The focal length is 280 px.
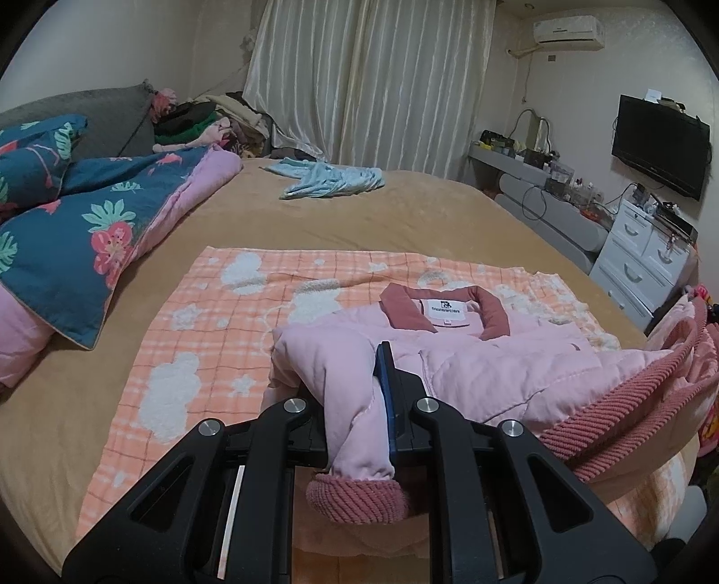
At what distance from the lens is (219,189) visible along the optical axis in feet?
3.19

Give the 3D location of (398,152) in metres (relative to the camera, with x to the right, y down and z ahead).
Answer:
(0.389, -1.310, 2.477)

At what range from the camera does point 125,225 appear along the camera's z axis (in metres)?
0.42

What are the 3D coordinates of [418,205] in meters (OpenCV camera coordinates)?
(0.233, -0.318, 1.039)

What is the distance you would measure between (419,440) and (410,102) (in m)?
2.80

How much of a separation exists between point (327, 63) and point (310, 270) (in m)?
2.35

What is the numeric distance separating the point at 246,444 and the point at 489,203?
59.66 inches

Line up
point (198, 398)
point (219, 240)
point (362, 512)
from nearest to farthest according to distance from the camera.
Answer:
1. point (362, 512)
2. point (198, 398)
3. point (219, 240)

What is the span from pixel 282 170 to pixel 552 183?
81.72 inches

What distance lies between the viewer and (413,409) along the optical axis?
7.9 cm

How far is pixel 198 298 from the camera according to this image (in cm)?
44.9

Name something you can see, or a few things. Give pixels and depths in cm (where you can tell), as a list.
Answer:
- pink jacket [472,364]
- checked blanket [202,351]: 36.2 cm

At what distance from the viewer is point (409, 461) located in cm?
6.7

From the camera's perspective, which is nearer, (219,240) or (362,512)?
(362,512)

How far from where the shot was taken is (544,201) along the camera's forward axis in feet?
5.23

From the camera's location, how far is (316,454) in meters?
0.07

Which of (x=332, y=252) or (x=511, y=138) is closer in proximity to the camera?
(x=332, y=252)

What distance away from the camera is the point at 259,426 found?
0.227ft
